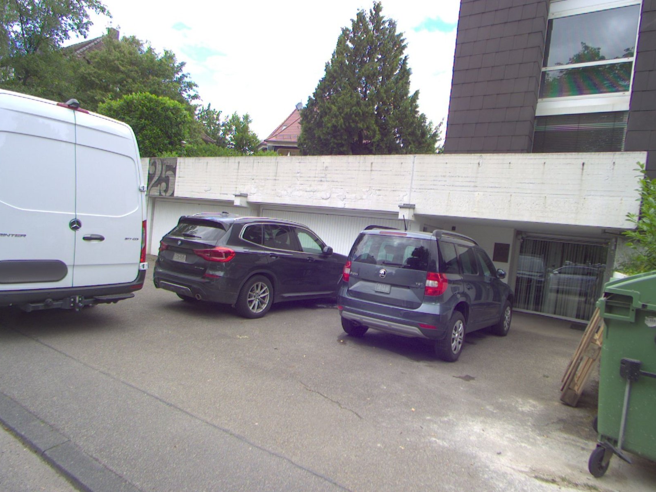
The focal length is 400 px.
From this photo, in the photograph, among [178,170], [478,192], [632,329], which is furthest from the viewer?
[178,170]

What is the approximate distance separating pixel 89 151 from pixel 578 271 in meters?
10.4

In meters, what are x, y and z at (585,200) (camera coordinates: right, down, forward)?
(4.82, -0.82, 7.32)

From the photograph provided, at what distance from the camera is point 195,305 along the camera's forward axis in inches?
290

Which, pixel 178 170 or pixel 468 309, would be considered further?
pixel 178 170

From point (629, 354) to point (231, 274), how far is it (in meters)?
5.10

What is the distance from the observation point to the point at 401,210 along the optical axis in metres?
9.14

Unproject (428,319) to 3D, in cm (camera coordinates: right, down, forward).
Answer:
(125, 88, 493)

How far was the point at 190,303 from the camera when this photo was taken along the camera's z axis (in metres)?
7.57

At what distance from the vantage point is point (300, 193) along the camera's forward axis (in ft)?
36.6

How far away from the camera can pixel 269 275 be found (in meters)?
7.01

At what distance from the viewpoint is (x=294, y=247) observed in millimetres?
7548

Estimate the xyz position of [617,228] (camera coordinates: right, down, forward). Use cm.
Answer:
(522, -31, 703)

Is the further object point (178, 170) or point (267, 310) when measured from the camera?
point (178, 170)

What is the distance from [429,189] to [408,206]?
24.1 inches

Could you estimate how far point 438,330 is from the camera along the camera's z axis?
487cm

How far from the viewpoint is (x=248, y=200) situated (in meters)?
12.2

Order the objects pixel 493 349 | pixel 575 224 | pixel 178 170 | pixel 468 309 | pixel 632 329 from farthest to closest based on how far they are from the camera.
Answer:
pixel 178 170, pixel 575 224, pixel 493 349, pixel 468 309, pixel 632 329

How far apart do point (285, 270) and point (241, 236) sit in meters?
1.05

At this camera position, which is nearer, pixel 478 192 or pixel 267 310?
pixel 267 310

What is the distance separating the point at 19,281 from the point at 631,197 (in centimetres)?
907

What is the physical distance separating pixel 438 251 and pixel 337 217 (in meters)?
6.25

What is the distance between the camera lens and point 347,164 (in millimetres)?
10332
